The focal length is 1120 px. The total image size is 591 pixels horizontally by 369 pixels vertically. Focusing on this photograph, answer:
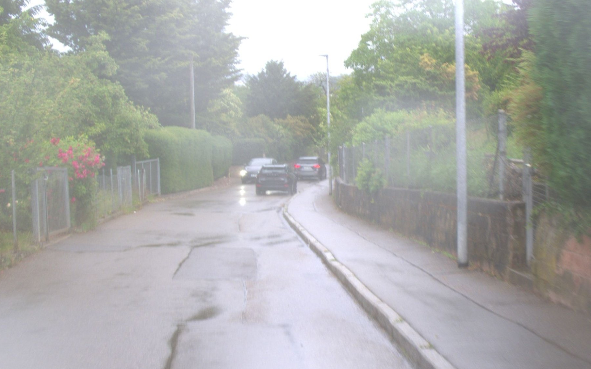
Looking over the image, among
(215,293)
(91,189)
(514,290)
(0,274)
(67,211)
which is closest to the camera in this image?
(514,290)

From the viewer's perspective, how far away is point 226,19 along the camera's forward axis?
6782cm

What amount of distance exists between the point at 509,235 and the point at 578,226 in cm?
304

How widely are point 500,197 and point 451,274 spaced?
3.94 feet

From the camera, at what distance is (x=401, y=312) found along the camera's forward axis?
10.5 metres

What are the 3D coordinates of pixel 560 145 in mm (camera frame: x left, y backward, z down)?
(-2377, -10067, -346)

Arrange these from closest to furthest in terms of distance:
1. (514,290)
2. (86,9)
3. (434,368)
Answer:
(434,368) < (514,290) < (86,9)

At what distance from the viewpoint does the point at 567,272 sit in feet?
35.4

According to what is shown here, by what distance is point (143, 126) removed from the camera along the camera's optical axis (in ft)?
127

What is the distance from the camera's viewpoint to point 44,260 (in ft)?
57.2

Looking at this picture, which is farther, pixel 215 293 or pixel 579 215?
pixel 215 293

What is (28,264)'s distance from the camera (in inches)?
657

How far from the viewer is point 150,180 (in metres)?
39.0

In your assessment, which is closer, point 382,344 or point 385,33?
point 382,344

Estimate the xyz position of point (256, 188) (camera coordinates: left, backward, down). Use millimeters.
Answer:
(1830, -52471, 191)

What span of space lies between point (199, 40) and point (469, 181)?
51.5 m

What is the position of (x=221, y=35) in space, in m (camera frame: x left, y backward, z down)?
(4.34, -65.97, -8.74)

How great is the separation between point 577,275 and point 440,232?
7427 mm

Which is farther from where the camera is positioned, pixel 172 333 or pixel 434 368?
pixel 172 333

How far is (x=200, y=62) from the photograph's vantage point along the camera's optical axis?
204ft

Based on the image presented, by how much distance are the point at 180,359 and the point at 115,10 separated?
50.8 meters

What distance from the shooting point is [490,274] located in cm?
1368

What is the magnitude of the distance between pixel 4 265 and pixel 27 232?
6.22 meters
